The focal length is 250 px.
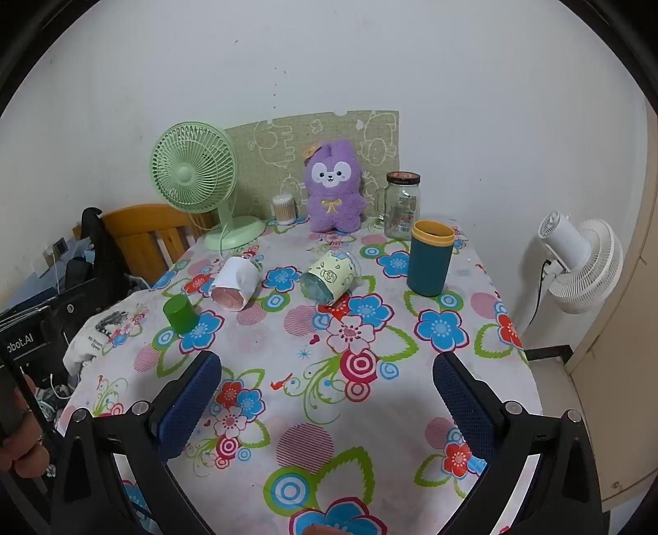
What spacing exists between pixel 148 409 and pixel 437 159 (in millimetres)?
700

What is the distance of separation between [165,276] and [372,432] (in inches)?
22.10

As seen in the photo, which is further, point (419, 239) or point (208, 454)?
point (419, 239)

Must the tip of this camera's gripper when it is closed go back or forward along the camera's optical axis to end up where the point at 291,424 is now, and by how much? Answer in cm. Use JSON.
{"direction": "forward", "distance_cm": 11.5}

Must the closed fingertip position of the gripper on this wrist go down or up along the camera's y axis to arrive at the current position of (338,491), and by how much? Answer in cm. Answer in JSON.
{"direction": "down", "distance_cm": 16.4}

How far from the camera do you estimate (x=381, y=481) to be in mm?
183

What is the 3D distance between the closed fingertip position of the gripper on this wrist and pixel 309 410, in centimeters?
16.9

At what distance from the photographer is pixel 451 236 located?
32.5 cm

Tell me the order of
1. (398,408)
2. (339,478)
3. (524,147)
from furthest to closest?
(524,147) → (398,408) → (339,478)

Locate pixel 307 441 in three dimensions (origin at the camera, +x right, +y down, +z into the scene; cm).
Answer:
(-2.1, 16.8, 22.7)

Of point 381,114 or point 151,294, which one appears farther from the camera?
point 381,114

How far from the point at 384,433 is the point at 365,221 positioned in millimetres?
526

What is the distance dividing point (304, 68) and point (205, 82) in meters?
0.289

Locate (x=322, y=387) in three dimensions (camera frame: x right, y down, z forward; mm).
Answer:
(-6, 126, 281)

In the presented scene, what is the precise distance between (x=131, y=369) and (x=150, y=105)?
78.6cm

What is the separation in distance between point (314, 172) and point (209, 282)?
1.130 ft

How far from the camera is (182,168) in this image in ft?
1.413

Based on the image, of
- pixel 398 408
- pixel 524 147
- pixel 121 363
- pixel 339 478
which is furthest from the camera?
pixel 524 147

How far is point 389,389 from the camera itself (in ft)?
0.880

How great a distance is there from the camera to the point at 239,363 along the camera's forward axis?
0.318 metres

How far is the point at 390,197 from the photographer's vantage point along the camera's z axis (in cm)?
50.7

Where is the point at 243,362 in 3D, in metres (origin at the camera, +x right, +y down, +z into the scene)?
(-0.114, 0.111, 0.320)

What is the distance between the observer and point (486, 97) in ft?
1.376

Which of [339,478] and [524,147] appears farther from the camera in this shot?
[524,147]

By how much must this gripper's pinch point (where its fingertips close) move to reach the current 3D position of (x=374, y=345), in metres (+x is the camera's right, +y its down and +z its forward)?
(0.062, 0.049, 0.196)

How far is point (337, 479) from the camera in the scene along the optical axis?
189 mm

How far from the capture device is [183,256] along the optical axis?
0.598m
